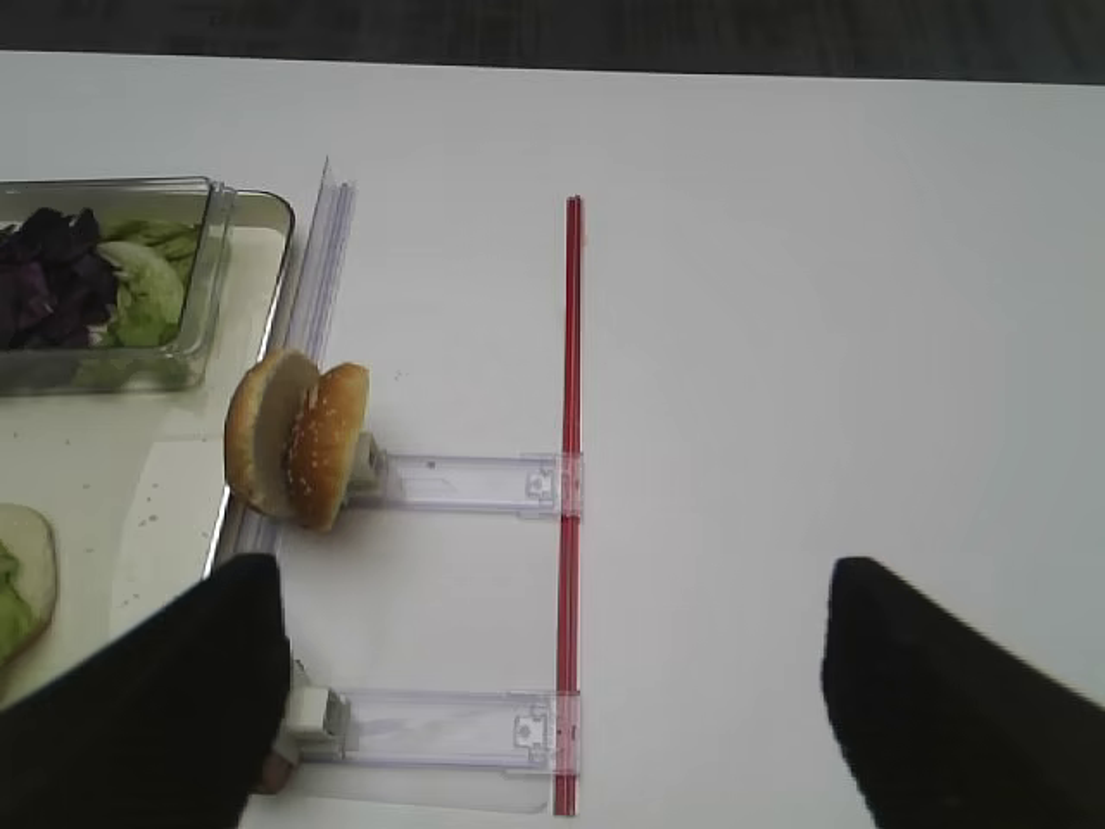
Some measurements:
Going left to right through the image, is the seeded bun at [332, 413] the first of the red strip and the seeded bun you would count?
yes
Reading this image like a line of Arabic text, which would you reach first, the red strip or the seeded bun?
the red strip
